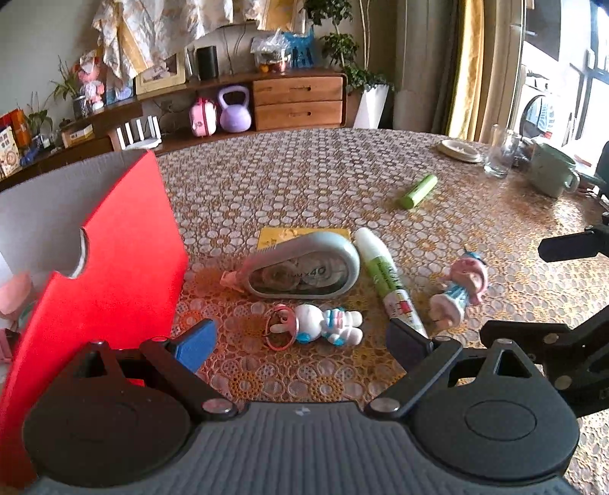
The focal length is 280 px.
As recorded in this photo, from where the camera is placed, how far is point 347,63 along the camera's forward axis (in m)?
1.41

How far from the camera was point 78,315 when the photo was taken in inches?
3.59

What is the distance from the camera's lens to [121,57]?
3.619 ft

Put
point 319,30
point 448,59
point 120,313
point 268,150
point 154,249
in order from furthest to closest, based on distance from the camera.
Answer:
point 319,30 > point 448,59 > point 268,150 > point 154,249 > point 120,313

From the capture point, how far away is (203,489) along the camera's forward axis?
0.03 metres

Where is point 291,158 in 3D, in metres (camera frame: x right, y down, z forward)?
(-0.014, -0.137, 0.398)

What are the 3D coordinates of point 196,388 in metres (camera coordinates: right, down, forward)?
(-0.028, 0.037, 0.068)

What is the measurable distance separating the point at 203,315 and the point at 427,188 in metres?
0.28

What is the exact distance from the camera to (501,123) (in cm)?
126.8

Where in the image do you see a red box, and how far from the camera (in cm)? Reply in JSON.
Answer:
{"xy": [110, 274], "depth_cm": 12.0}

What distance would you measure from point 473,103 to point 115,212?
1.78m

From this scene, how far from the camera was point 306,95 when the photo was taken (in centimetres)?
138.7

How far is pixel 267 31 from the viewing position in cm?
129.6

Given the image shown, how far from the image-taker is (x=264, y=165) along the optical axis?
1.266ft

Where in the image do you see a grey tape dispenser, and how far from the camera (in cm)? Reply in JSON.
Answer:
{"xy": [305, 267], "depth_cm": 18.8}

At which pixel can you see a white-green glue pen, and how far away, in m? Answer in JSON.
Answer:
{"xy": [388, 278], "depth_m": 0.199}

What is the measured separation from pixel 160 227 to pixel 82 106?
68.73 inches

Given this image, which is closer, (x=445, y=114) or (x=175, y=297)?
(x=175, y=297)

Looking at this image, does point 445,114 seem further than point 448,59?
Yes

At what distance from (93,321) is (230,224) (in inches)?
7.57

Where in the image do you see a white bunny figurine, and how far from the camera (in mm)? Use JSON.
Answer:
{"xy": [327, 324], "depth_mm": 173}
